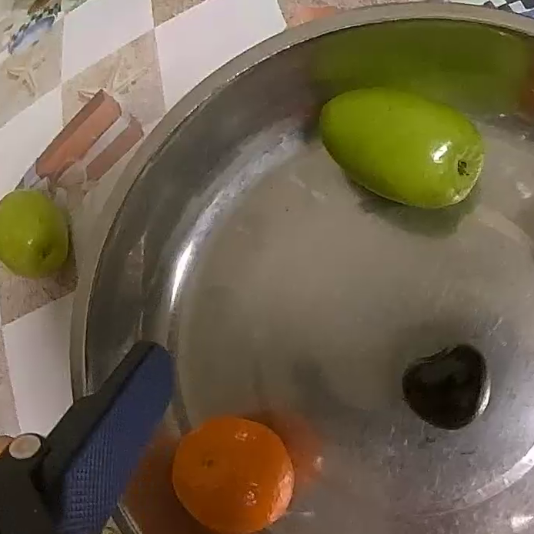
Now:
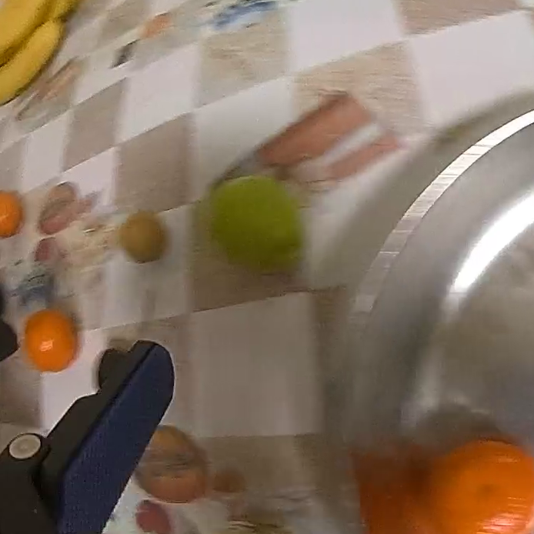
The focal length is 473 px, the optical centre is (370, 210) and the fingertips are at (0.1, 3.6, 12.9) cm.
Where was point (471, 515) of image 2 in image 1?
[209, 493]
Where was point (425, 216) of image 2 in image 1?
[126, 200]
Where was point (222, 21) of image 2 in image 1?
[15, 43]
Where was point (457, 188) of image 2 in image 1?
[156, 167]
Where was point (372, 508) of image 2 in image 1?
[133, 494]
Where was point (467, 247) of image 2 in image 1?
[185, 224]
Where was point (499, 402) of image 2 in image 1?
[238, 377]
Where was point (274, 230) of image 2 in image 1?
[28, 238]
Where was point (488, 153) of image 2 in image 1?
[183, 125]
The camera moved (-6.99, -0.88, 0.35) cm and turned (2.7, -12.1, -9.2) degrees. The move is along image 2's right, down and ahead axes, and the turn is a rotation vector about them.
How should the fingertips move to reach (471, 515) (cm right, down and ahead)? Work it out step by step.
Same point in image 1: (209, 493)
Lens distortion: too large to triangulate
Estimated depth ≈ 12.2 cm
Right of the camera ≈ 3.1 cm
Down from the camera ≈ 9.4 cm
Offset = (right, down, depth) - fingertips = (3.1, 9.4, 12.2) - (0.1, 3.6, 12.9) = (3.0, 5.8, -0.7) cm
Between the fingers? no
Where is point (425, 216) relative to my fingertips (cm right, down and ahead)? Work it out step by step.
Same point in image 1: (126, 200)
Lens distortion: too large to triangulate
Estimated depth ≈ 16.9 cm
Right of the camera = (x - centre x) × depth / focal length = (425 - 370) × 16.9 / 473 = 2.0 cm
Down from the camera = (y - centre y) × depth / focal length = (216 - 210) × 16.9 / 473 = 0.2 cm
Offset = (right, down, depth) - fingertips = (2.0, 0.2, 16.9) - (0.1, 3.6, 12.9) = (1.9, -3.4, 4.0) cm
Between the fingers? no
